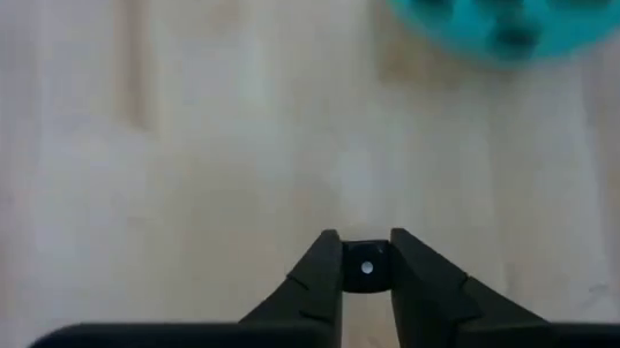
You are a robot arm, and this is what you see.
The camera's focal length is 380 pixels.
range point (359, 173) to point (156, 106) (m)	0.080
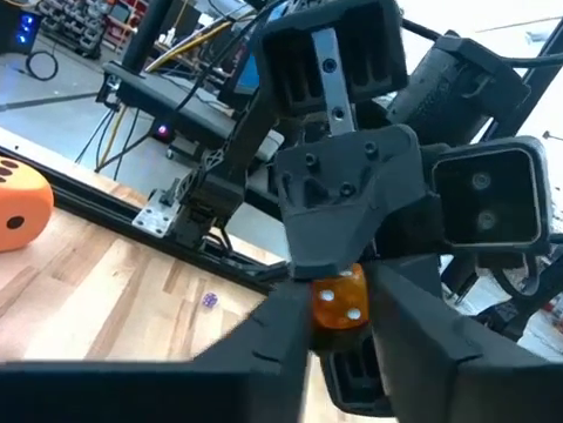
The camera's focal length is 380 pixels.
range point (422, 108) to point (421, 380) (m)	0.186
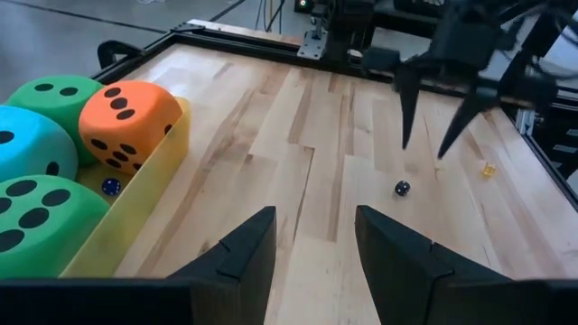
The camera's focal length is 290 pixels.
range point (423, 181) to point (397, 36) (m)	0.711
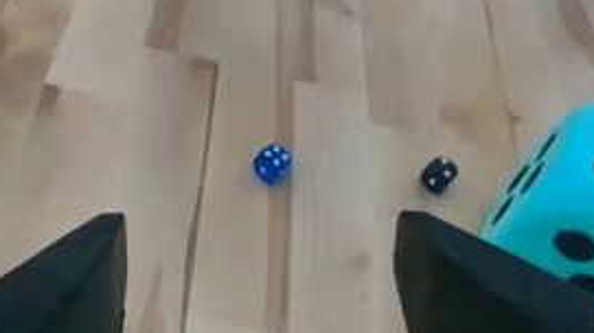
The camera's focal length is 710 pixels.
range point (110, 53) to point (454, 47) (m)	0.224
